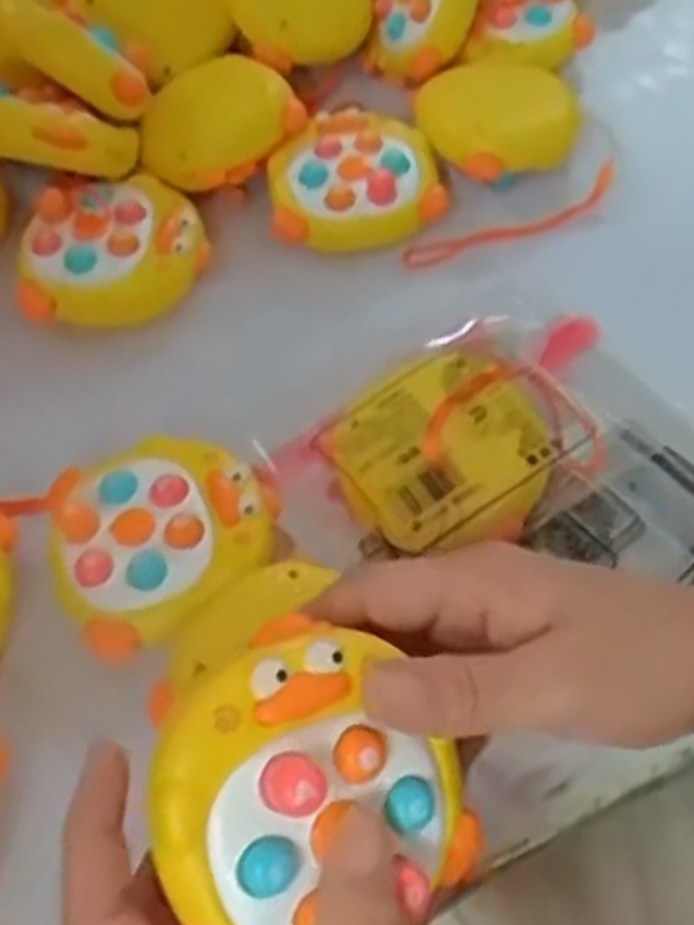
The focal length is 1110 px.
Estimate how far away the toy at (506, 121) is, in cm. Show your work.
Opposite edges: (414, 120), (580, 120)
Real size ~ 8.7 cm
Size in the image = 580 - 414 = 166 px
Distance = focal length * real size / size in the image = 1110 * 8.7 / 166 = 58.2 cm
